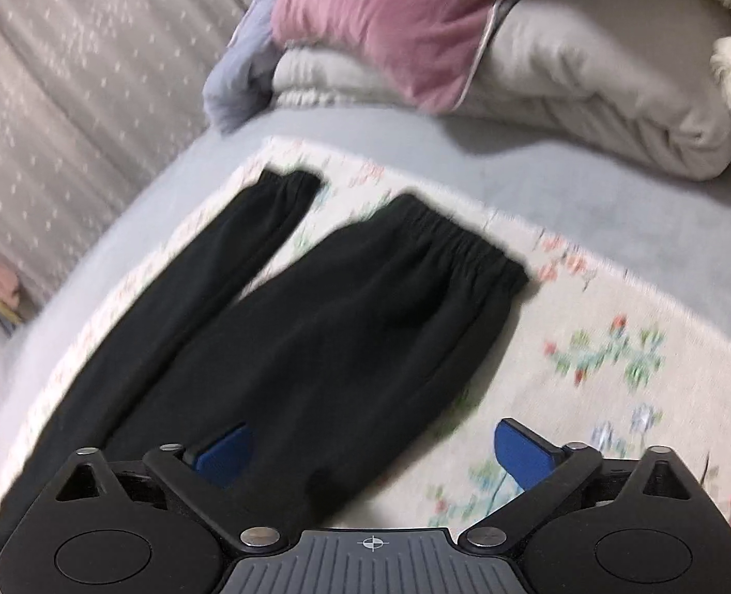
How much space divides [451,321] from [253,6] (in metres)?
1.269

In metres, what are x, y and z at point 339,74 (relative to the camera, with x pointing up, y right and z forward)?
(0.278, -0.033, 0.425)

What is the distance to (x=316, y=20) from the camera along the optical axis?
12.60 inches

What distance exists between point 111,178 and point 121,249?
1.449 meters

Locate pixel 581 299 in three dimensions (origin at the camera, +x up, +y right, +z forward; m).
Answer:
(0.001, 0.096, 0.154)

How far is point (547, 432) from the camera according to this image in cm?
12.9

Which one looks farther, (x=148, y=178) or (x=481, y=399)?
(x=148, y=178)

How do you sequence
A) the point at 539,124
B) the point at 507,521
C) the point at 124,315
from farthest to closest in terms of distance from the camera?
the point at 124,315, the point at 539,124, the point at 507,521

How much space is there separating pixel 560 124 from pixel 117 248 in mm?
927

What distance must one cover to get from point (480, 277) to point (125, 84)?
7.625ft

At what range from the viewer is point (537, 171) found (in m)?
0.225

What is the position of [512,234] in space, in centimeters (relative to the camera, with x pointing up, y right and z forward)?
(3.5, 8.0, 20.0)

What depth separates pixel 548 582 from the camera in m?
0.039

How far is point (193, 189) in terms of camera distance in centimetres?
67.7

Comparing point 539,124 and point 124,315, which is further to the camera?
point 124,315

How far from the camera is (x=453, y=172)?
268mm

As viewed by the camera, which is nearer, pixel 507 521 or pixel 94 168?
pixel 507 521

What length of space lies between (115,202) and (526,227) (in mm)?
2283

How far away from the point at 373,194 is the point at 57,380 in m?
0.612

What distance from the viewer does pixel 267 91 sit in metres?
0.796

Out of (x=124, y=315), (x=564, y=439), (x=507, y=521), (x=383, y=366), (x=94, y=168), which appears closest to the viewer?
(x=507, y=521)

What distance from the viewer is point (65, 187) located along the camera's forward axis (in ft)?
5.396

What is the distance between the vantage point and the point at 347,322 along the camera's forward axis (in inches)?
7.70
